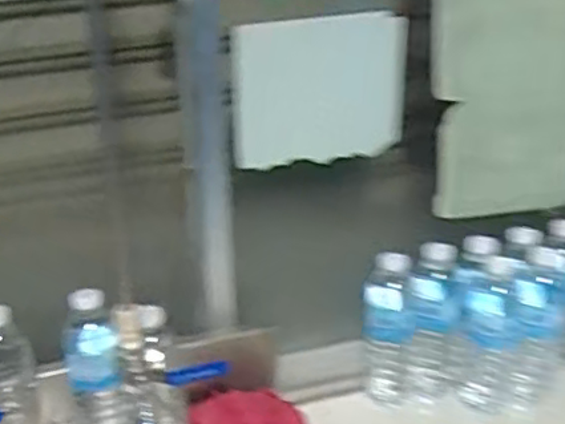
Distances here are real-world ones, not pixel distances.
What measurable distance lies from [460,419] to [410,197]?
32.8 centimetres

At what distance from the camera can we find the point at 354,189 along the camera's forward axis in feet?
3.794

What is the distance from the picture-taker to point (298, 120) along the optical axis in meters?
0.911

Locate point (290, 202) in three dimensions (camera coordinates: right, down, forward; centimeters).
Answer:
(1.0, -1.3, 112.1)

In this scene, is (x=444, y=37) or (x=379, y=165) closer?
(x=444, y=37)

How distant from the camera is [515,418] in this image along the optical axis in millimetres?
1065

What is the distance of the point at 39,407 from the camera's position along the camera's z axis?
32.08 inches

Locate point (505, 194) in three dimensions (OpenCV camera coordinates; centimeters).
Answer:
(28.6, -2.1, 104.7)

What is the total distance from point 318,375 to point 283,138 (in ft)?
1.035

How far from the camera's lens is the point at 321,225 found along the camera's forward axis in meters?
1.145

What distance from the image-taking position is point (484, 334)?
0.980 m

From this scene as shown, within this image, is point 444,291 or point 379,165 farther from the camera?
point 379,165

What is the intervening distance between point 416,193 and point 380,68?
1.007ft

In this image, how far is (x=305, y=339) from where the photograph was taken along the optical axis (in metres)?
1.156

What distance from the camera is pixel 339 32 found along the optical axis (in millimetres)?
896

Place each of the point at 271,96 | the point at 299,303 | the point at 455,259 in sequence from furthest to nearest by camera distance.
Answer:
the point at 299,303 > the point at 455,259 > the point at 271,96

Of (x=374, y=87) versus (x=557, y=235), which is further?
(x=557, y=235)

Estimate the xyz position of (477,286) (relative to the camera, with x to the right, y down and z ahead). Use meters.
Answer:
(0.241, 0.094, 0.996)

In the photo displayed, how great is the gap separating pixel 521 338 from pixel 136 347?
487 millimetres

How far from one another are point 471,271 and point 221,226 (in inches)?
12.57

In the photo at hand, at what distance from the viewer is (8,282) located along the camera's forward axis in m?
1.109

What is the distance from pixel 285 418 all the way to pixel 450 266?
0.284 meters

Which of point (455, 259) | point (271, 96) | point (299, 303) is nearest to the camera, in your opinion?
point (271, 96)
